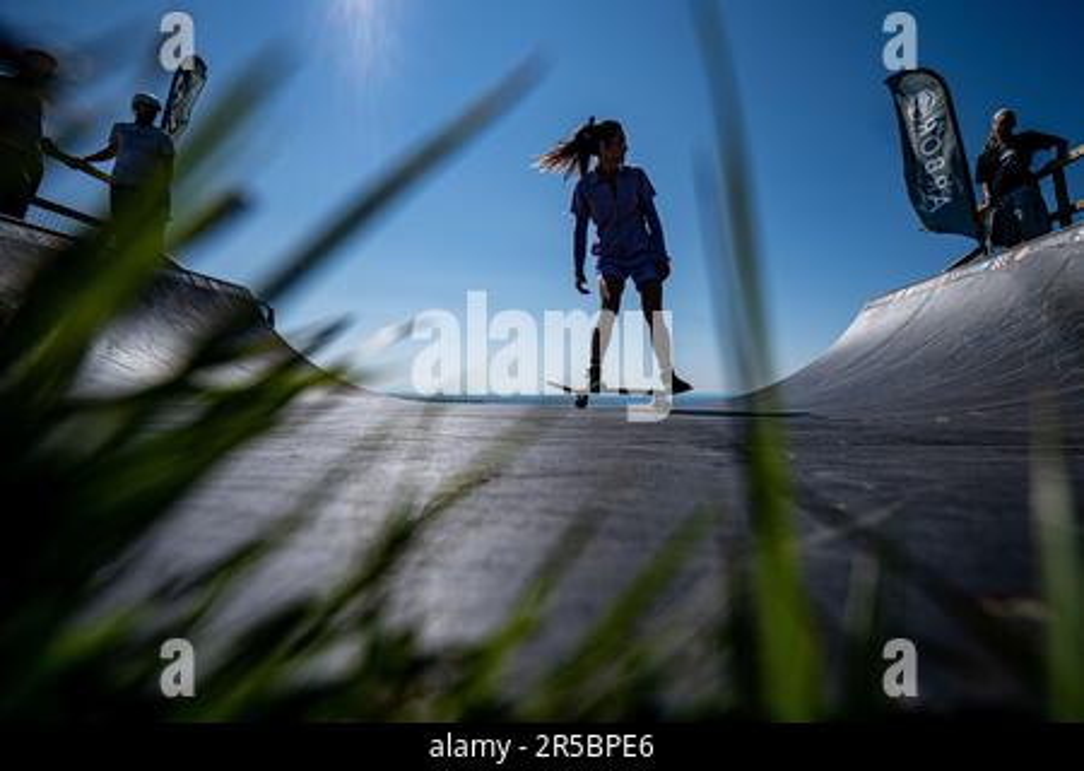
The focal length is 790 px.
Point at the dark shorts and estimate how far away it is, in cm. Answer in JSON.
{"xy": [629, 268], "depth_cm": 458.2}
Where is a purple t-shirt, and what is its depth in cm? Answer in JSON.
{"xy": [620, 215], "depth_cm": 456.2}
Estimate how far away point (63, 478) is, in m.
1.019
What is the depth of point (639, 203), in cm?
458.4
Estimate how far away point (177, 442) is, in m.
1.025
